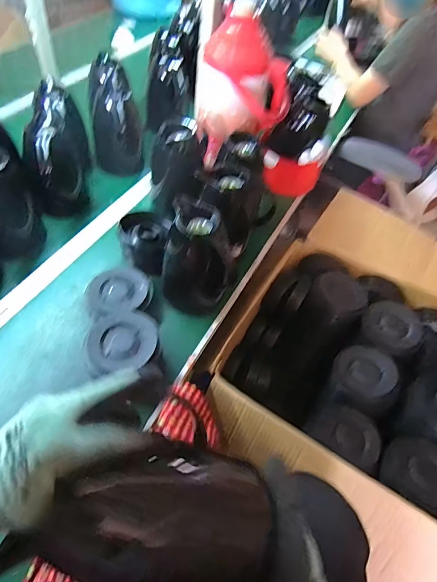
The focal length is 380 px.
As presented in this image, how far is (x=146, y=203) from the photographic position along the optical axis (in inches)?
36.65

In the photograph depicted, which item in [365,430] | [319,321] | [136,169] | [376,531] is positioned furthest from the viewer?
[136,169]

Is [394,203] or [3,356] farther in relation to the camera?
[394,203]

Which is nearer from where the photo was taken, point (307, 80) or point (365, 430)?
point (365, 430)

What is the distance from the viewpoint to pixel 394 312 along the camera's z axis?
84.9 cm

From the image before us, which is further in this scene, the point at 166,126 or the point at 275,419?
the point at 166,126

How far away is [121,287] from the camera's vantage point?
2.369 feet

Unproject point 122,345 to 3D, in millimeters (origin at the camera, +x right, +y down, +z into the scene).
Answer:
(-155, 86, 617)

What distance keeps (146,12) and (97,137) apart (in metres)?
1.20

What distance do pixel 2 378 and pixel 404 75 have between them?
4.606ft

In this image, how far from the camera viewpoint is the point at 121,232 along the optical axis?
2.513 feet

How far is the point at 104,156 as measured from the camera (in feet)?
3.22

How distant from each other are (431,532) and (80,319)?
66.5cm

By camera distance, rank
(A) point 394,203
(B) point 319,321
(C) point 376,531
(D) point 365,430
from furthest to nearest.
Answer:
(A) point 394,203 → (B) point 319,321 → (D) point 365,430 → (C) point 376,531

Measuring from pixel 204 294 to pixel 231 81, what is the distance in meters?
0.48

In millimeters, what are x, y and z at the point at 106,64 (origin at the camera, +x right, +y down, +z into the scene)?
(-302, -609, 977)

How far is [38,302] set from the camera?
73.7 cm

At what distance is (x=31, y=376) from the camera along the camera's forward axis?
2.110 feet

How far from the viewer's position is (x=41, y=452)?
25.7 centimetres

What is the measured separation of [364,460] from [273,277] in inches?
15.68

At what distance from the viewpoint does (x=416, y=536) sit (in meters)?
0.63

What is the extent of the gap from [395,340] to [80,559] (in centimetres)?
70.0

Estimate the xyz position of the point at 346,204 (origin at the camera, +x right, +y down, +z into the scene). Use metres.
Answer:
(0.345, -0.236, 1.040)
